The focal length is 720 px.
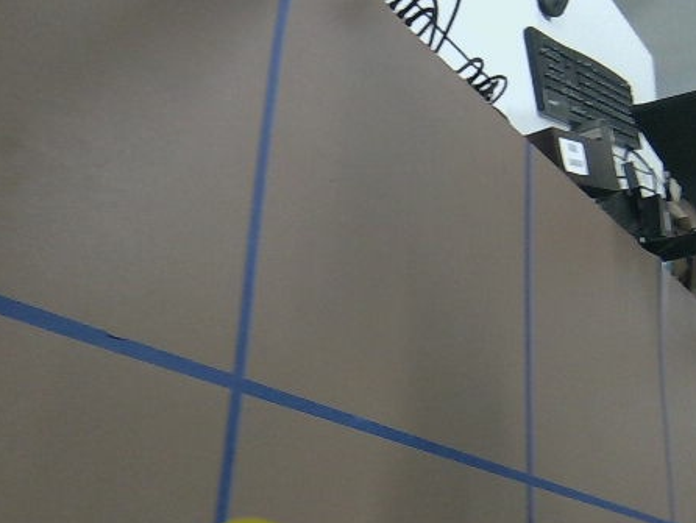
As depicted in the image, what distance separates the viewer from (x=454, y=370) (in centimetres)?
67.4

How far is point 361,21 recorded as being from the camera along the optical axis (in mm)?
661

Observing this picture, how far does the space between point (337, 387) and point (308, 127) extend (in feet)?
0.675

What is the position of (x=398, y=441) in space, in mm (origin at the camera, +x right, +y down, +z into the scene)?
(41, 146, 590)

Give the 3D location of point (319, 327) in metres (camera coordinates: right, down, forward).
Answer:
(-0.022, 0.049, 0.543)

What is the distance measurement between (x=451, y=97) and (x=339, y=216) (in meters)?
0.249

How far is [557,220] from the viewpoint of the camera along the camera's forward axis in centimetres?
90.9

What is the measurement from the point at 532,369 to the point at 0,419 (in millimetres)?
576

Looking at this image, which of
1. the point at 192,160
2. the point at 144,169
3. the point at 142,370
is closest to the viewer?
the point at 142,370

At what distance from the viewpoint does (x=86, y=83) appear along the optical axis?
0.426 meters

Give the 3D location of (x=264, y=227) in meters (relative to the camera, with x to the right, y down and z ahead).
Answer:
(-0.060, -0.025, 0.518)

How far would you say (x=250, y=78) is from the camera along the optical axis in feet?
1.756

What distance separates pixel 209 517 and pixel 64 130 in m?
0.247

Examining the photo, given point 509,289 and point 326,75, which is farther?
point 509,289

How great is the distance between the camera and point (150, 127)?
0.457m

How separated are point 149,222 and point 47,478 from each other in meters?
0.162

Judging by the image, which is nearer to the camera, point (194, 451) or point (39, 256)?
point (39, 256)

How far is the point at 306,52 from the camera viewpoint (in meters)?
0.593

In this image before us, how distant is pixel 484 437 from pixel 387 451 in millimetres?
150

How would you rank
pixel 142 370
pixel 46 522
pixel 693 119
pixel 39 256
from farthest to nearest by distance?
pixel 693 119 > pixel 142 370 > pixel 39 256 > pixel 46 522

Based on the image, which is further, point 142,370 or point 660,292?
point 660,292

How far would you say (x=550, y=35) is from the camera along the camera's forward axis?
1.296 m

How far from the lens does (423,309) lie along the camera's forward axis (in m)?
0.652
